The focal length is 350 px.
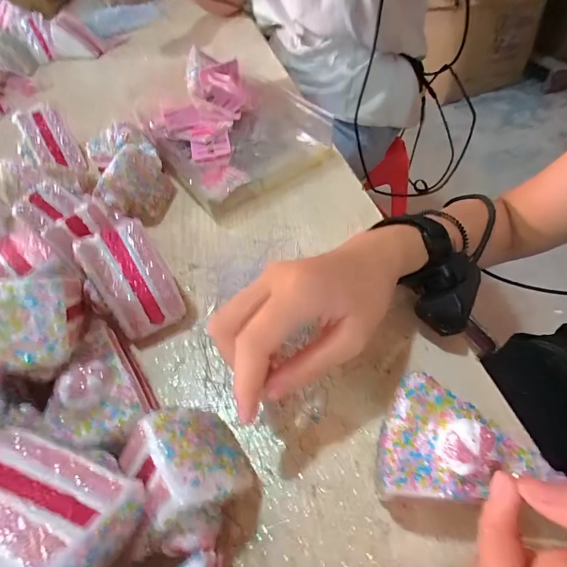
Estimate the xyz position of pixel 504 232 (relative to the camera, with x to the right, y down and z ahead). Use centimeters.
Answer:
(21.7, -5.1, 34.1)

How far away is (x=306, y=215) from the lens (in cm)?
36.4

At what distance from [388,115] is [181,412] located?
0.658m

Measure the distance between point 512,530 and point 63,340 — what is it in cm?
23.9

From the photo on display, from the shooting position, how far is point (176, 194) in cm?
39.5

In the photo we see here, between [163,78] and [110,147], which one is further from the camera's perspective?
[163,78]

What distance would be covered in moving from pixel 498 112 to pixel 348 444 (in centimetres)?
186.6

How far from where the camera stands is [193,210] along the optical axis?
0.380 m

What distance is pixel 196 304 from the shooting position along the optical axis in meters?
0.307

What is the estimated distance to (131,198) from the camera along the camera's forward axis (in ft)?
1.158

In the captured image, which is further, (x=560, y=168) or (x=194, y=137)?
(x=194, y=137)

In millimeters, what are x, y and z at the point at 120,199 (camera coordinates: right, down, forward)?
(-165, -85, 352)

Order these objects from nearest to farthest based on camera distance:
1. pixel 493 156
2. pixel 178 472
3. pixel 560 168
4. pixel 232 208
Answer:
pixel 178 472, pixel 560 168, pixel 232 208, pixel 493 156

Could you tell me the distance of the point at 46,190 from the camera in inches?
13.02

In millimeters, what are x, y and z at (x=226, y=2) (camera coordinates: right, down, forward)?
(-109, -538, 665)

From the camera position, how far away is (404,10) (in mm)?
589

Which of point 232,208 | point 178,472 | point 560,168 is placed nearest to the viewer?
point 178,472

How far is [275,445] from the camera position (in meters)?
0.229

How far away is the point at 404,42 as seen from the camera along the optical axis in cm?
68.3

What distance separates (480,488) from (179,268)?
0.280 m

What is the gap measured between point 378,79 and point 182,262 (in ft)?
1.610

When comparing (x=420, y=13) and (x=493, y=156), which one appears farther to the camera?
(x=493, y=156)

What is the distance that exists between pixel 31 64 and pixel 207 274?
689mm
